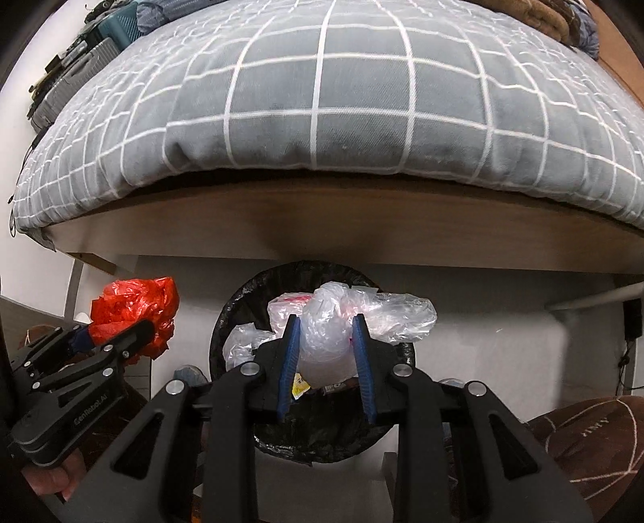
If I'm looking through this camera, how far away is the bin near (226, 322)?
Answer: approx. 0.330 m
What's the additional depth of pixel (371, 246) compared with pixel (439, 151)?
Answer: approx. 0.164 m
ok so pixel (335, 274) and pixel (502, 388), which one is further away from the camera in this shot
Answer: pixel (502, 388)
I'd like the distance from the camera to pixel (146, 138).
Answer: approx. 0.118 m
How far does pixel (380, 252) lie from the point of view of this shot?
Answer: approx. 0.299 m
